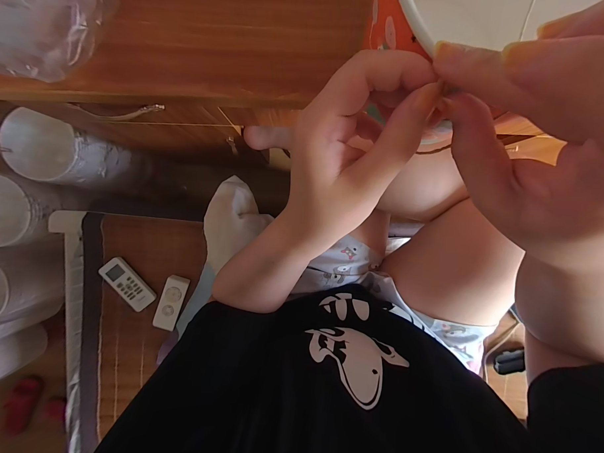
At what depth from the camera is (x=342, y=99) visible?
0.130 meters

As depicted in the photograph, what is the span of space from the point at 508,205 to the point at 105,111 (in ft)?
1.615

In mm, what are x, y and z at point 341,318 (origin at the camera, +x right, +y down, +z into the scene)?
(58, 136, 374)

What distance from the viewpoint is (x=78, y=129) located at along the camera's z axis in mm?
569

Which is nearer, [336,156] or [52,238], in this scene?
[336,156]

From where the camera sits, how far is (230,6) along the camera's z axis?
9.80 inches

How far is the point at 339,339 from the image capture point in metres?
0.314

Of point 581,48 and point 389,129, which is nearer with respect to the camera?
point 581,48

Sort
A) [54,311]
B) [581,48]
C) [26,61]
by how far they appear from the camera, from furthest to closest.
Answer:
[54,311] > [26,61] > [581,48]

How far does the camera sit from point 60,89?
0.811ft

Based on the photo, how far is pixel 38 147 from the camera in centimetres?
59.5

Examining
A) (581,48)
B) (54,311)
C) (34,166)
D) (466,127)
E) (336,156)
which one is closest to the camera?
(581,48)

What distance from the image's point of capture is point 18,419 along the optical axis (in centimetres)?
94.6

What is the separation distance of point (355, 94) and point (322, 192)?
0.054 m

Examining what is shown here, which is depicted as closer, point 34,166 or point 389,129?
point 389,129

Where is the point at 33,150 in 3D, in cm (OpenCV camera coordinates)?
(-62.2, -17.5, 58.9)

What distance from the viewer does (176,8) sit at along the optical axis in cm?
25.1

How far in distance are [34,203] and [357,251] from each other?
27.93 inches

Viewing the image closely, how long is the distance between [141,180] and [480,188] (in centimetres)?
93.3

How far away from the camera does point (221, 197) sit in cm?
53.3

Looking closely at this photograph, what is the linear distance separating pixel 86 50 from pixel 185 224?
387 mm

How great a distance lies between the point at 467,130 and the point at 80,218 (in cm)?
71.8

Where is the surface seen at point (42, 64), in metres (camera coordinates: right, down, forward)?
(-0.241, -0.150, 0.236)
